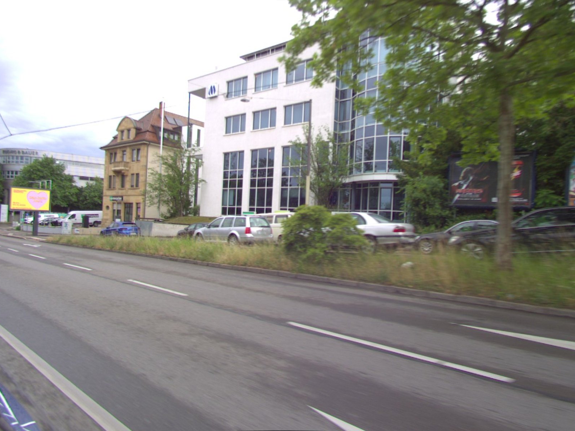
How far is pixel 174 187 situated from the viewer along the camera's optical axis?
114ft

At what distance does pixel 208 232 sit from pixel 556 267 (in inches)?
503

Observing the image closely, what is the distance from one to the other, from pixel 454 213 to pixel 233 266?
12682 millimetres

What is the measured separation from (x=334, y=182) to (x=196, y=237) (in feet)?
37.1

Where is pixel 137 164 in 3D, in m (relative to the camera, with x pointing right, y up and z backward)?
(-19.08, 6.25, -45.18)

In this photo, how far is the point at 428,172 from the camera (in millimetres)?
19641

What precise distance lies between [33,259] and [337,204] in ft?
67.9

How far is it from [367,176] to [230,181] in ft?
45.6

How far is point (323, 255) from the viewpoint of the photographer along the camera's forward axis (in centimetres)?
990

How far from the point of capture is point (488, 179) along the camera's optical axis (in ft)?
59.2

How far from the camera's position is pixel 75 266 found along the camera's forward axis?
13.5 meters

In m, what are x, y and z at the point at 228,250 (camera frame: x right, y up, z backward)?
(-2.25, -1.32, -13.69)

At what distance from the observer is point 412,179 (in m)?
19.8

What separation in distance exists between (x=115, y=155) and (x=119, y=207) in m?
7.14

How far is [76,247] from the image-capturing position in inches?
925

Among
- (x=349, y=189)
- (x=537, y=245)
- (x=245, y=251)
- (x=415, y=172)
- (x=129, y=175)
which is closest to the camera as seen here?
(x=537, y=245)

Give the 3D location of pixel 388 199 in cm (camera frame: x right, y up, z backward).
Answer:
(735, 116, -2620)

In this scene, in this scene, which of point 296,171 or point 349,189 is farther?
point 349,189

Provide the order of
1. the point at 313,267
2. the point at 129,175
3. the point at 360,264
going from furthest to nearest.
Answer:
the point at 129,175, the point at 313,267, the point at 360,264

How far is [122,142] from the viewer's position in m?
47.0

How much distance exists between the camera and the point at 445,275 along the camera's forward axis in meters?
7.74

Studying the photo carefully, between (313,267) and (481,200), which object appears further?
(481,200)

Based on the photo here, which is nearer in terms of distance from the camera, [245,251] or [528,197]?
[245,251]
